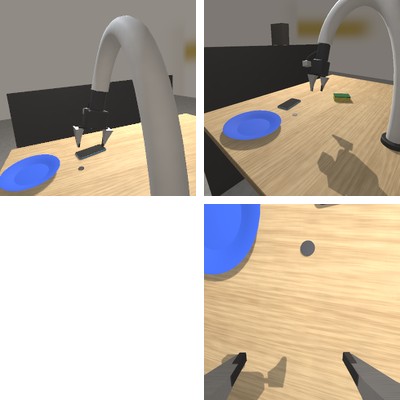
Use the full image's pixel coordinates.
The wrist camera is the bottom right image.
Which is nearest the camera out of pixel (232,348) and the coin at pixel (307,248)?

the coin at pixel (307,248)

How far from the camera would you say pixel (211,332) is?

0.322 m

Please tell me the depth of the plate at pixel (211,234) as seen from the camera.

0.257 m

